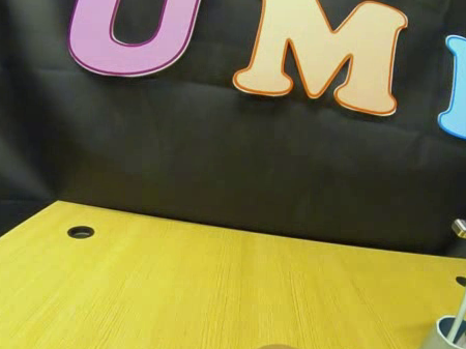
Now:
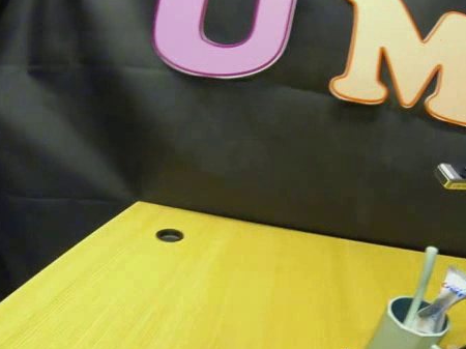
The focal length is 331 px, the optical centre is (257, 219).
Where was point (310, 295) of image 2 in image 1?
[208, 287]
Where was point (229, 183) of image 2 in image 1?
[138, 180]
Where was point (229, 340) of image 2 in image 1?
[119, 330]
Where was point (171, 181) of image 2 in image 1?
[87, 180]
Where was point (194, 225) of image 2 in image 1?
[106, 222]
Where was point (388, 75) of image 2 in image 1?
[294, 66]
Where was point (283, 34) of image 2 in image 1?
[187, 31]
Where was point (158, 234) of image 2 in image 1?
[70, 232]
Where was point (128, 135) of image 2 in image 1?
[44, 135]
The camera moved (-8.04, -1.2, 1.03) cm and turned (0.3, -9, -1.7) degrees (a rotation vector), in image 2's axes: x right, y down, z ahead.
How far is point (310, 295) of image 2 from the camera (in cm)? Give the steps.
Same point in image 1: (208, 287)
Lens distortion: too large to triangulate
Depth by eye ≈ 48.2 cm
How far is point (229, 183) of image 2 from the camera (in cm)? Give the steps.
Same point in image 1: (138, 180)
Lens distortion: too large to triangulate
Depth by eye ≈ 66.9 cm
